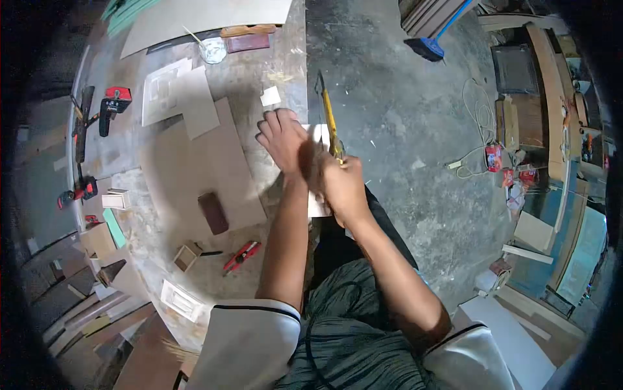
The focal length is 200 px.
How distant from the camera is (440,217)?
141.5cm

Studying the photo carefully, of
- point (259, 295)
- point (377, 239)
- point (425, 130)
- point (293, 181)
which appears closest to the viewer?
point (259, 295)

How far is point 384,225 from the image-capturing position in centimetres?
67.7

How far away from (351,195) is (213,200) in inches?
13.03

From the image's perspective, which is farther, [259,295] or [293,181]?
[293,181]

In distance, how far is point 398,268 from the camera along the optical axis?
24.2 cm

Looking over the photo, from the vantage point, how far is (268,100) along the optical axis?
39.4 cm

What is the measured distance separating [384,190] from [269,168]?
106.2cm

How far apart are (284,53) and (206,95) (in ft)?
0.680

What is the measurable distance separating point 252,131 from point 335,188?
0.857 feet

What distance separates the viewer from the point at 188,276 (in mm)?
498

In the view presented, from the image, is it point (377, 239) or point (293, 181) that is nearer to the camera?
point (377, 239)

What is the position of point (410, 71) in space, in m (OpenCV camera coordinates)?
(0.693, -0.957, 1.117)

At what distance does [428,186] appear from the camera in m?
1.354

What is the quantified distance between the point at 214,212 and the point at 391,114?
48.50 inches

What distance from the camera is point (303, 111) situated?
1.352 feet

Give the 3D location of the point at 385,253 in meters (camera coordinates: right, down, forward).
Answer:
(0.092, 0.069, 0.248)

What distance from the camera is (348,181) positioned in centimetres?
27.0

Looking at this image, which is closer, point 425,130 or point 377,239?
point 377,239

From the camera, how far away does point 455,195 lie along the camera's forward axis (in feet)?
4.536

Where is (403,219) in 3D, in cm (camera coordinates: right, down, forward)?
(65.5, 13.7, 140.1)

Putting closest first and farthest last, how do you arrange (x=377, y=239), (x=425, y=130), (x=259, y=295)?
(x=259, y=295) → (x=377, y=239) → (x=425, y=130)

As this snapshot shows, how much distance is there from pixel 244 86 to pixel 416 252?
165.4 centimetres
